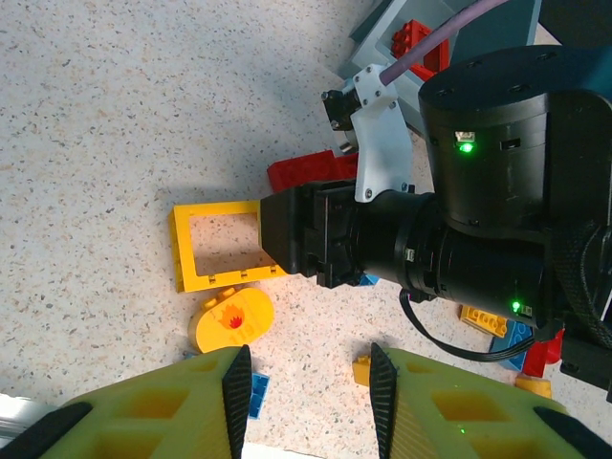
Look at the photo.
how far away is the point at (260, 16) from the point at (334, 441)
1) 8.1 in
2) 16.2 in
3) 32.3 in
2) 16.2 in
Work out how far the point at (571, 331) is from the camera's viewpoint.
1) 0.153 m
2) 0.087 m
1) 0.153 m
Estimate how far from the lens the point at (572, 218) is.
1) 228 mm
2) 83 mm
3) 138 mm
3) 138 mm
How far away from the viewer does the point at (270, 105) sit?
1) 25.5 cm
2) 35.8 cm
2) 35.8 cm
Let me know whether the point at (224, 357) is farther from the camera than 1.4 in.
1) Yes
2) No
1) Yes
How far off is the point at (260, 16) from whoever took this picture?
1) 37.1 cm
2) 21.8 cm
1) 37.1 cm
